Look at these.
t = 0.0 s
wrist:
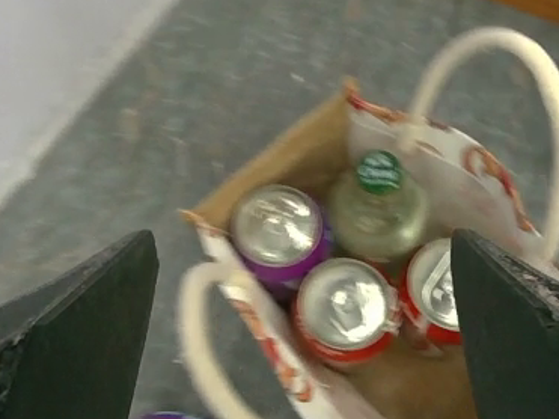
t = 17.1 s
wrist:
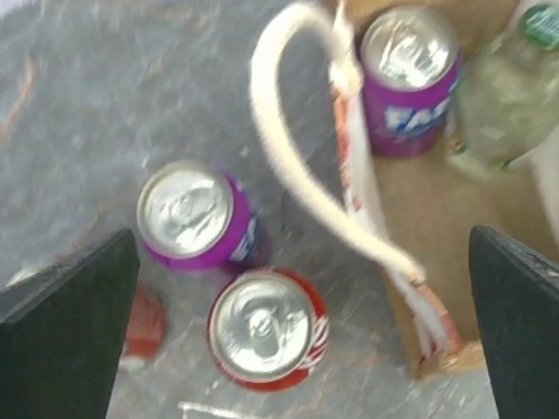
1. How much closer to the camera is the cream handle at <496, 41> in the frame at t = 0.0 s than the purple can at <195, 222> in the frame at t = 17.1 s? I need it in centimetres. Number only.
5.7
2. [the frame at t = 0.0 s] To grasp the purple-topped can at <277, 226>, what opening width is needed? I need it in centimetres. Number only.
6.0
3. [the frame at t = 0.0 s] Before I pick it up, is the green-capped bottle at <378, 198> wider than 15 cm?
No.
